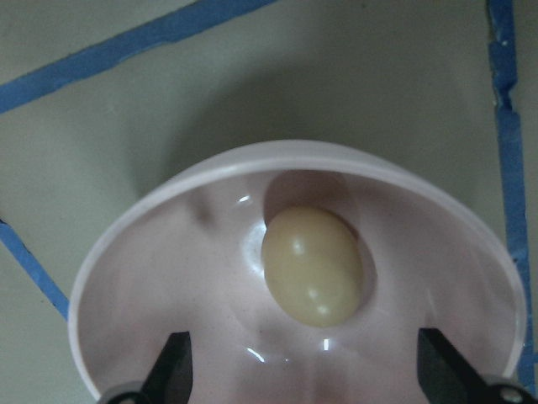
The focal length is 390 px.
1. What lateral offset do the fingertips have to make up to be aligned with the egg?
Right by 4mm.
